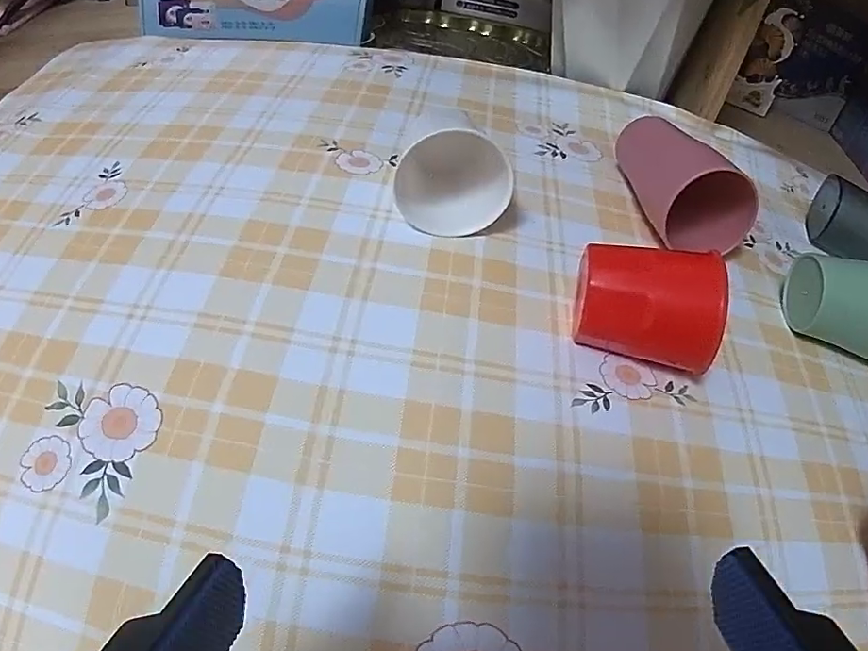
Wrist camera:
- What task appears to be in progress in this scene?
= The gripper appears to be positioned to pick up or rearrange items on the covered surface, although the exact task is not certain.
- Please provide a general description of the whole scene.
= Several cups in different colours, including white, pink, red, green and dark grey, lie on their sides on a surface covered with a checked, floral cloth. Boxes and other items stand in the background beyond the cloth. Two dark gripper tips are visible at the bottom of the view.
- How much distance separates the camera from the red cup located at [651, 309]? (Unit: metres)
= 0.258
- how wide would u say the white cup located at [453, 182] is
(Unit: metres)
= 0.067
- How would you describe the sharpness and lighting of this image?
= The image is slightly soft and grainy, with uneven indoor lighting that leaves the edges dimmer.
